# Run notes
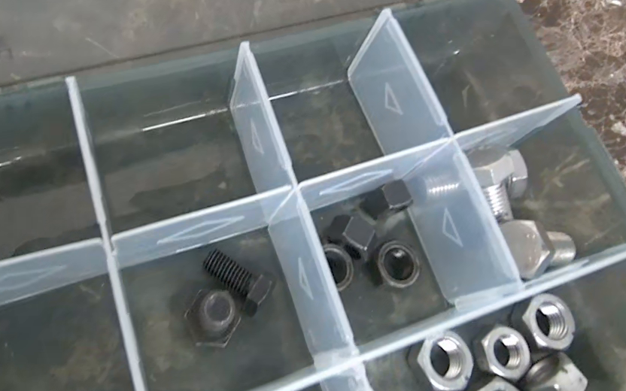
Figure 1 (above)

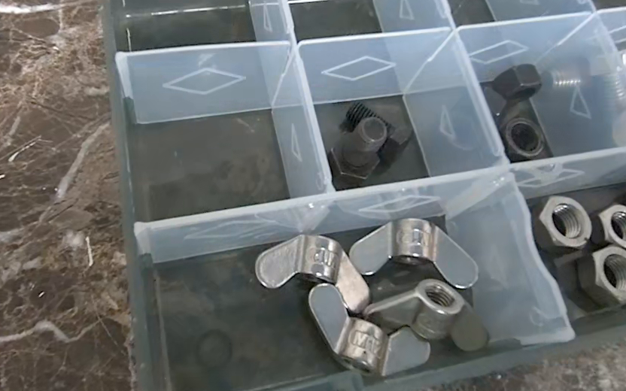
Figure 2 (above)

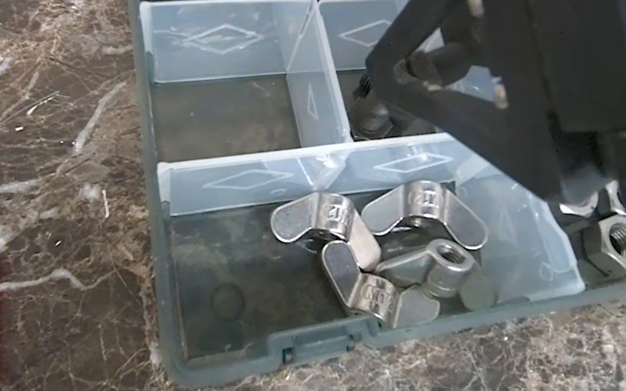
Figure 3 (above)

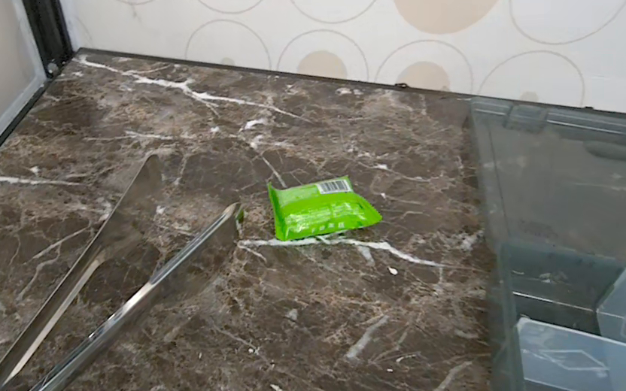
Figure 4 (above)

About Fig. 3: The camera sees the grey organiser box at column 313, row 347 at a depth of 177 millimetres.
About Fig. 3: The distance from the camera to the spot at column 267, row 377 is 217 millimetres.
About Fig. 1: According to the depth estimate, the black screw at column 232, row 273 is 229 millimetres from the camera.
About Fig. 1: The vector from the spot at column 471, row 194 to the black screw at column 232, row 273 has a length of 106 millimetres.
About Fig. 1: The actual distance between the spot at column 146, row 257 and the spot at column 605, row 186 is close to 210 millimetres.
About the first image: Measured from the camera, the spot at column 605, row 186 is 251 millimetres away.
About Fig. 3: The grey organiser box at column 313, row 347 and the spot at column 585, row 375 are 146 millimetres apart.
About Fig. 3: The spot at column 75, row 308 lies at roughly 204 millimetres from the camera.
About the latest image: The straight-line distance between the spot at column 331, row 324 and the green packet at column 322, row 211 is 81 millimetres.
